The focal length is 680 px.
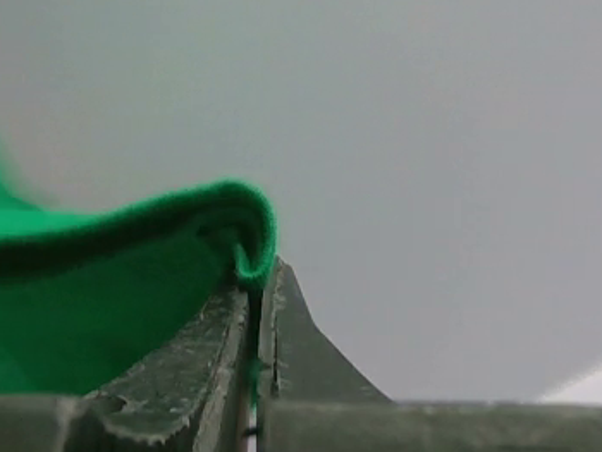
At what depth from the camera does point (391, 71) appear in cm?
57.2

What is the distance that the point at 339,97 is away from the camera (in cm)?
58.1

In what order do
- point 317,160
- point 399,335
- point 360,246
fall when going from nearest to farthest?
point 317,160, point 360,246, point 399,335

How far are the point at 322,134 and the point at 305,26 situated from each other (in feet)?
0.316

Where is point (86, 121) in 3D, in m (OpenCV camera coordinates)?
(-0.187, -0.092, 0.582)

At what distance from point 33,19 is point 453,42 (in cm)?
34.7

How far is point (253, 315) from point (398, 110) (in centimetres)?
49.5

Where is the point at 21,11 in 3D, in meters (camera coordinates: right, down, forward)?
(-0.227, -0.175, 0.534)

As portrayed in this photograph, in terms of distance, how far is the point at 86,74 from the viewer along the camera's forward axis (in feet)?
1.844

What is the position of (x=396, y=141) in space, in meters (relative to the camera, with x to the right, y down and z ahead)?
(0.084, -0.075, 0.602)

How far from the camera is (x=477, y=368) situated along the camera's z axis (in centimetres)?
73.0

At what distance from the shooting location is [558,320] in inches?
27.76

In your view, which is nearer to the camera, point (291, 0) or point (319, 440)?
point (319, 440)

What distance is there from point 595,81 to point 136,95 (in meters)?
0.396

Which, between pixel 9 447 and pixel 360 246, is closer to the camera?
pixel 9 447

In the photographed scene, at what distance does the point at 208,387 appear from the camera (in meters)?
0.082

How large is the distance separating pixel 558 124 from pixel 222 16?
30.8cm

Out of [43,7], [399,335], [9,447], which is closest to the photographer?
[9,447]

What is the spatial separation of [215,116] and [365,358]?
11.94 inches

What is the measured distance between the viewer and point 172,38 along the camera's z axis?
55.1cm

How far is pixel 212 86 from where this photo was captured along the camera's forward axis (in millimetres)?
572

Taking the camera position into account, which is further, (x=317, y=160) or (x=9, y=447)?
(x=317, y=160)

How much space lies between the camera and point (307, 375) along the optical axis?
3.37 inches
